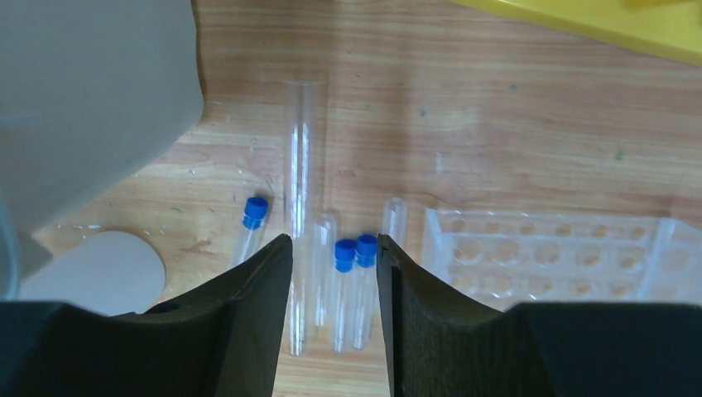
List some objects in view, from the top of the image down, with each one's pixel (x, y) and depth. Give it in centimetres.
1. clear plastic tube: [299, 184]; 20.8 cm
2. clear plastic tube: [394, 223]; 21.0 cm
3. clear plastic tube: [324, 238]; 21.9 cm
4. blue-capped test tube: [248, 239]; 22.6 cm
5. blue-capped test tube: [364, 288]; 22.9 cm
6. blue-capped test tube: [341, 295]; 23.3 cm

